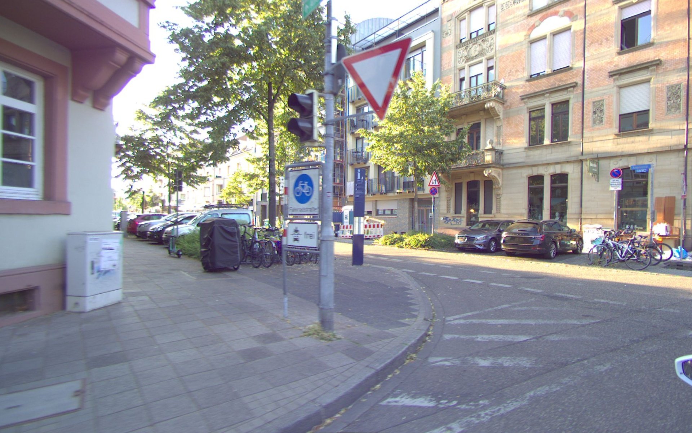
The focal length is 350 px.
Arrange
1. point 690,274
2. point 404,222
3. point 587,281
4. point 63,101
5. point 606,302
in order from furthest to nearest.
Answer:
point 404,222 → point 690,274 → point 587,281 → point 606,302 → point 63,101

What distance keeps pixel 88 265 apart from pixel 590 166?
20.2 meters

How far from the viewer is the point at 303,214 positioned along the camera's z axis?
182 inches

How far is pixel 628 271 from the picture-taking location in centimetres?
1065

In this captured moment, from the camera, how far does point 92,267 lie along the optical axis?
486 cm

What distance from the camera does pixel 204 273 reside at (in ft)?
26.4

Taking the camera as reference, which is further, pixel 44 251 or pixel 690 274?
pixel 690 274

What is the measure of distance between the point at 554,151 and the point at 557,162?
0.64 meters

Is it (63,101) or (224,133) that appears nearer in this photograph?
(63,101)

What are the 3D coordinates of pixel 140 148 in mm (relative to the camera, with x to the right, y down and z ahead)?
(-15410, -5043, 26276)

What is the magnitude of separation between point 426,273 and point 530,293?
2840 millimetres

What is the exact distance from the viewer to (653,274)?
33.6ft

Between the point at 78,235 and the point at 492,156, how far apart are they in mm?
20713

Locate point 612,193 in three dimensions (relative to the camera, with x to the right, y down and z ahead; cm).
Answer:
(1280, -119, 1718)

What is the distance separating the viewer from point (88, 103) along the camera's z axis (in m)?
5.31

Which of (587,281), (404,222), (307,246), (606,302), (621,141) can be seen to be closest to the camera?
(307,246)

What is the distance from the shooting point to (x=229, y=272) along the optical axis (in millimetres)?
8286

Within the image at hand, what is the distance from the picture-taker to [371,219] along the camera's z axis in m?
30.5

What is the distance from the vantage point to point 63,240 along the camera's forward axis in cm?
482

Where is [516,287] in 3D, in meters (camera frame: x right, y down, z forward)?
(3.69, 1.44, 7.82)

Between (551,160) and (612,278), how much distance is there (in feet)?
39.2

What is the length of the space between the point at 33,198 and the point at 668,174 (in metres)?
21.2

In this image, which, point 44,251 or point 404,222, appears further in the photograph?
point 404,222
